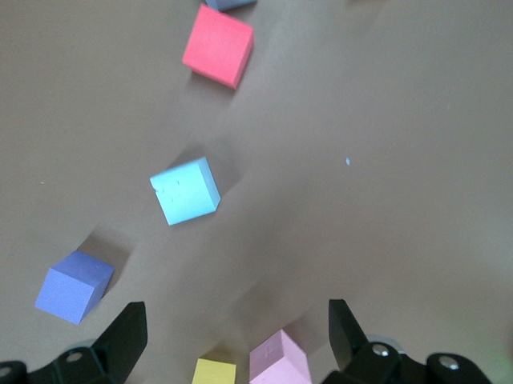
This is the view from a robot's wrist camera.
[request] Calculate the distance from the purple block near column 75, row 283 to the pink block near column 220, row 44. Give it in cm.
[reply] 34 cm.
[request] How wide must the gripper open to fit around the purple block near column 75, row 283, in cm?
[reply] 8 cm.
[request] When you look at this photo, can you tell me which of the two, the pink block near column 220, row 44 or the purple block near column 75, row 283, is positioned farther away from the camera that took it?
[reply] The purple block.
